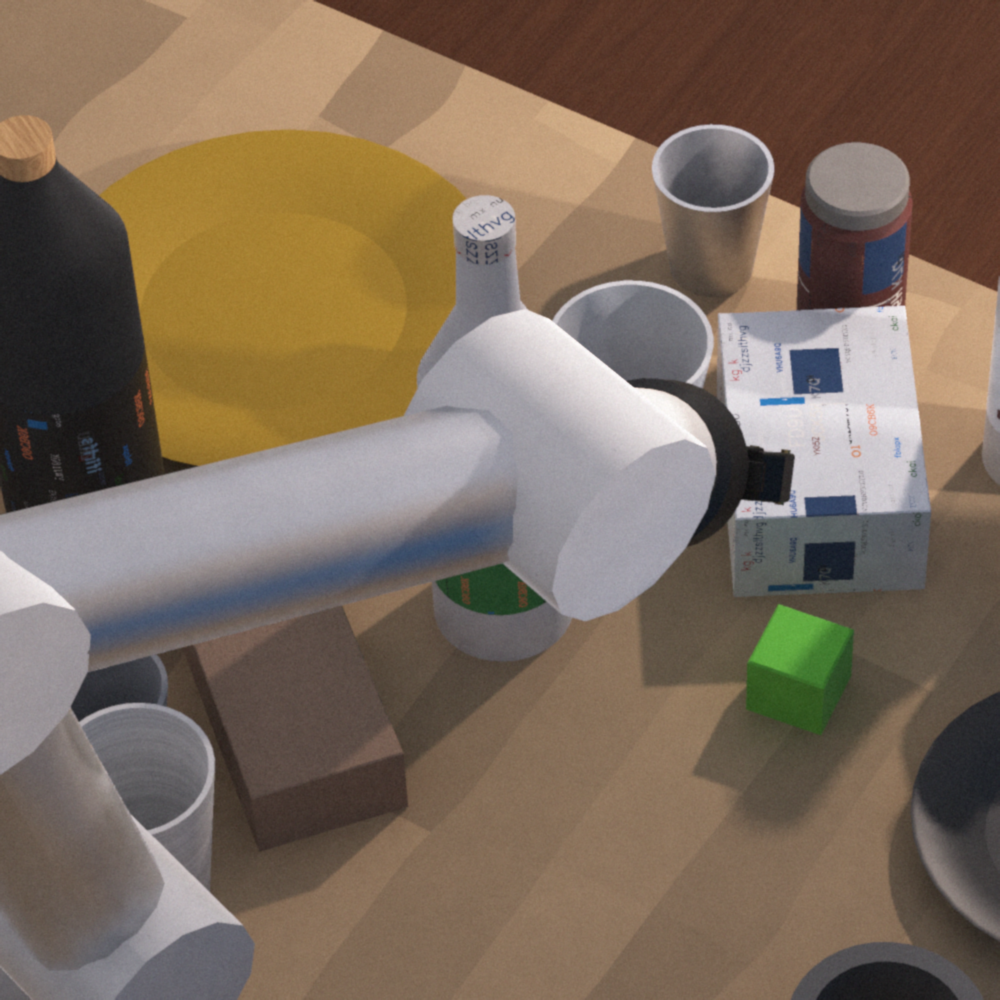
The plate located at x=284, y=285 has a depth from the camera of 2.24 m.
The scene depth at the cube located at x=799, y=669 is 2.00 m.
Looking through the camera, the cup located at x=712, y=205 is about 2.23 m away.
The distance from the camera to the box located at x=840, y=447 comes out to 2.06 m.
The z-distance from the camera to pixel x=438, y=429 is 1.55 m.
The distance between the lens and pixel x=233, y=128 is 2.33 m.
